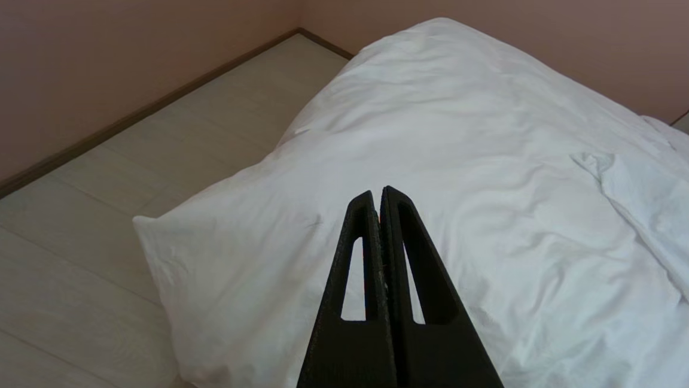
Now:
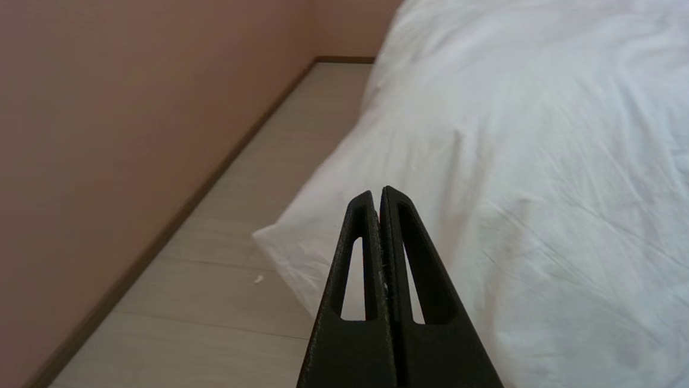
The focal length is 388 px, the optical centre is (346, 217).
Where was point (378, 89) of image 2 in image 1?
[293, 136]
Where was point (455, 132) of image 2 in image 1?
[318, 216]
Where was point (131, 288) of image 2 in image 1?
[5, 197]
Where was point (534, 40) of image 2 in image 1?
[419, 160]
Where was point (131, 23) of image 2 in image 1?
out of view
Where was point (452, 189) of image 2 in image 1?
[298, 259]
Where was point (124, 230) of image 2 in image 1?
[17, 137]
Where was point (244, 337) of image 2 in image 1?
[104, 286]
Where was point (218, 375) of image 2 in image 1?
[63, 314]
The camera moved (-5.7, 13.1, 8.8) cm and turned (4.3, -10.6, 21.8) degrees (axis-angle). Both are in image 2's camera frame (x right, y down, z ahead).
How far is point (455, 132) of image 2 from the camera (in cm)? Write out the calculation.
In image 1: (318, 216)
Lens distortion: small
With the camera's turn undone = (318, 216) rotated by (-4.3, 10.6, -21.8) degrees = (396, 242)
Parallax in y = 242 − 132 = 110 px
Pixels from centre = 242 − 217 = 25 px
Depth = (focal length × move down − pixels from centre × move ahead) / parallax = (388 × 13.1 − 25 × 8.8) / 110 = (5082.8 − 220) / 110 = 4862.8 / 110 = 44.2 cm
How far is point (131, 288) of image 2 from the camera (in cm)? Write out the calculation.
In image 1: (5, 197)
Lens distortion: too large to triangulate
Estimated depth ≈ 101.7 cm
